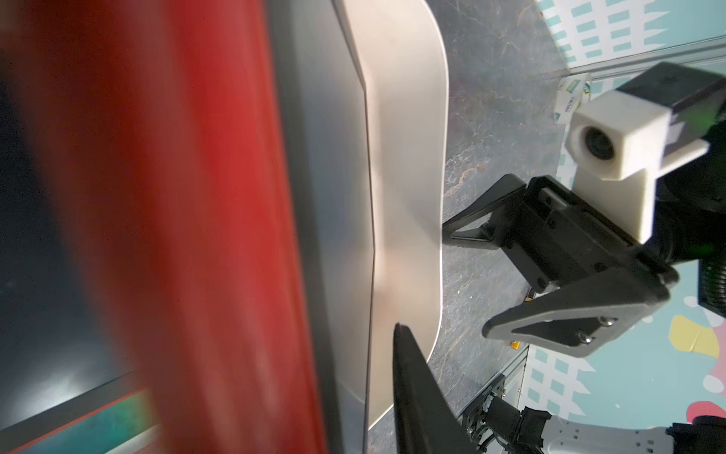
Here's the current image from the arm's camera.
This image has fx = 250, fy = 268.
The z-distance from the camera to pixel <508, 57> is 42.7 cm.
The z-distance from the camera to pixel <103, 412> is 13.1 cm.
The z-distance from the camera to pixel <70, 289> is 11.7 cm.
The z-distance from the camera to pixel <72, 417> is 12.3 cm.
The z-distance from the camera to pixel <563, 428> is 42.2 cm.
